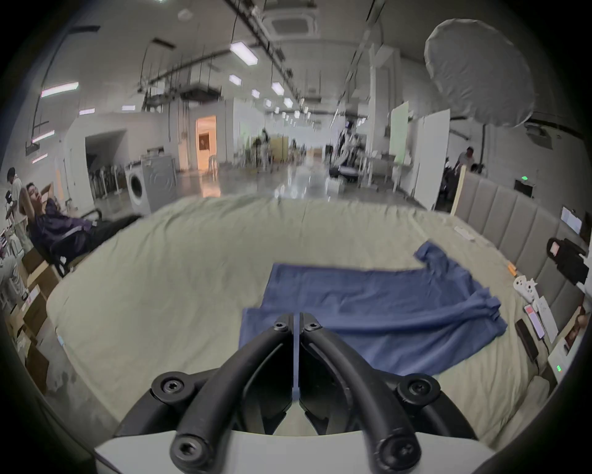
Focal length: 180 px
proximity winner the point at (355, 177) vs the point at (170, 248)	point at (170, 248)
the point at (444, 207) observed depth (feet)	10.1
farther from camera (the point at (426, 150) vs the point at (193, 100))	point at (193, 100)
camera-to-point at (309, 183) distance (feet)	12.6
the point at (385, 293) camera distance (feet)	1.2
